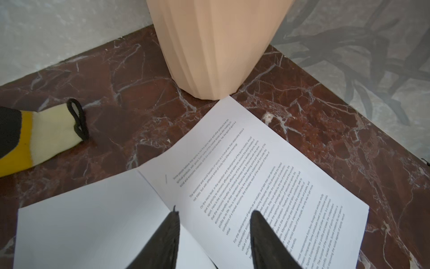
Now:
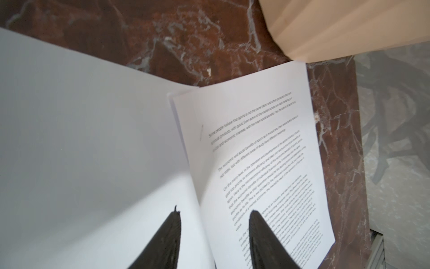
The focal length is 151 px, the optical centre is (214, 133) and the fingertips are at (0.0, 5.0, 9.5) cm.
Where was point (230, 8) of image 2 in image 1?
[168, 104]
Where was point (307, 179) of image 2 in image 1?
[284, 166]
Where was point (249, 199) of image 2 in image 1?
[229, 207]
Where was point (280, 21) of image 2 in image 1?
[194, 91]
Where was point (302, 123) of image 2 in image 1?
[250, 131]
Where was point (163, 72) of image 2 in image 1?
[144, 155]
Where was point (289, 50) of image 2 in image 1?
[212, 97]
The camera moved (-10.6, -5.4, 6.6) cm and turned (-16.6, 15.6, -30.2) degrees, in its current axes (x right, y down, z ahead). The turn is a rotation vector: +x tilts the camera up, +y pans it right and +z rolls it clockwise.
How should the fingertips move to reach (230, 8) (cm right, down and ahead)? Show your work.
In image 1: (168, 104)
Lens distortion: small
With the camera's turn undone = (168, 104) rotated by (16.6, -15.6, 30.2) degrees = (150, 11)
Shift in x = 150 − 230 = -80 px
Pixels from centre = 150 − 214 = -64 px
Depth = (focal length × move right − pixels from centre × move ahead) ÷ shift = (151 × (-10.6) − (-64) × 6.6) ÷ (-80) = (-1600.6 − (-422.4)) ÷ (-80) = -1178.2 ÷ (-80) = 14.7 cm
Right of the camera ≈ 1.6 cm
Down from the camera ≈ -11.4 cm
Offset = (right, down, depth) − fingertips = (1.6, -11.4, 14.7) − (0.0, 5.0, 9.5) = (1.6, -16.4, 5.2) cm
Between the fingers? no
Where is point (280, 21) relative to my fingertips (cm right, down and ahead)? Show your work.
In image 1: (194, 91)
Lens distortion: small
With the camera's turn undone = (194, 91) rotated by (16.6, -15.6, 30.2) degrees = (188, 18)
Shift in x = 188 − 280 = -92 px
Pixels from centre = 188 − 214 = -26 px
Depth = (focal length × move right − pixels from centre × move ahead) ÷ shift = (151 × (-10.6) − (-26) × 6.6) ÷ (-92) = (-1600.6 − (-171.6)) ÷ (-92) = -1429 ÷ (-92) = 15.5 cm
Right of the camera ≈ 6.8 cm
Down from the camera ≈ -10.8 cm
Offset = (right, down, depth) − fingertips = (6.8, -10.8, 15.5) − (0.0, 5.0, 9.5) = (6.8, -15.8, 6.0) cm
Between the fingers? no
